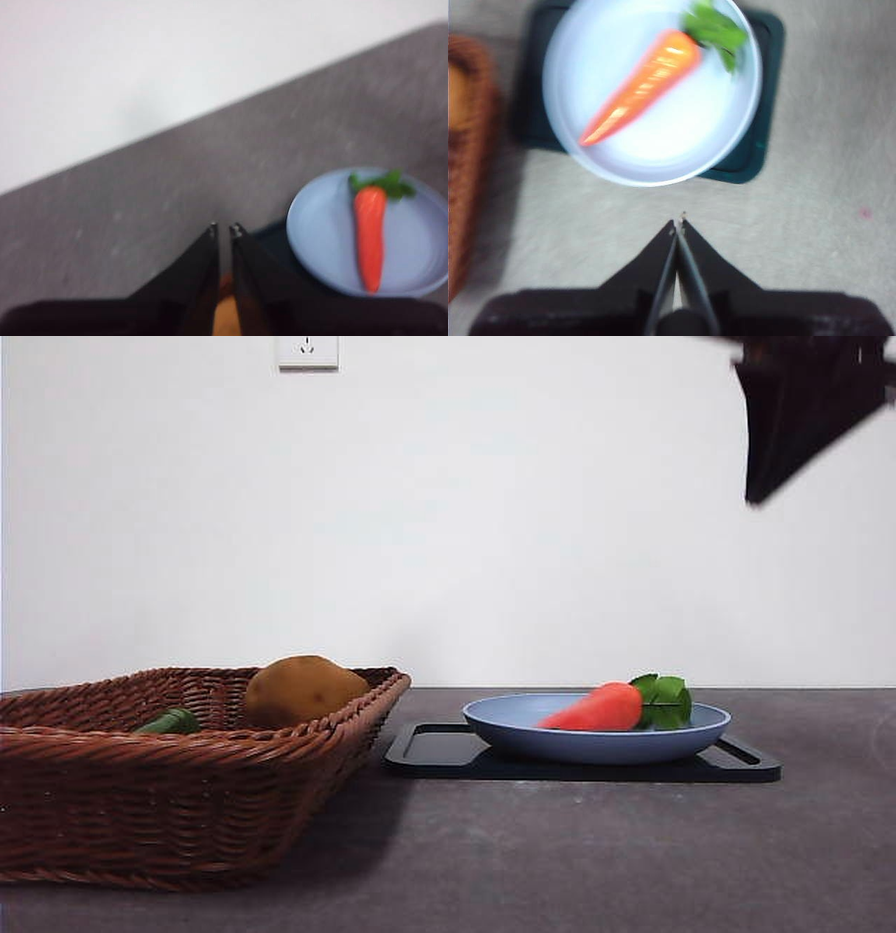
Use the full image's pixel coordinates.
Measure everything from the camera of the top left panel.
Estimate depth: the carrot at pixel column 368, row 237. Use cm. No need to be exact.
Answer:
44 centimeters
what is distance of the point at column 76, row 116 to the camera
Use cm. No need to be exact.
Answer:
65 centimeters
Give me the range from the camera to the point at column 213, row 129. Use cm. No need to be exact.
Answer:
73 centimeters
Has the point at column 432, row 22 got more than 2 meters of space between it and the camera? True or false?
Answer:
false
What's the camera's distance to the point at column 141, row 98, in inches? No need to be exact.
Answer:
27 inches
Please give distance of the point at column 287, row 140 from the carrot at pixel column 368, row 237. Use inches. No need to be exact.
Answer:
11 inches
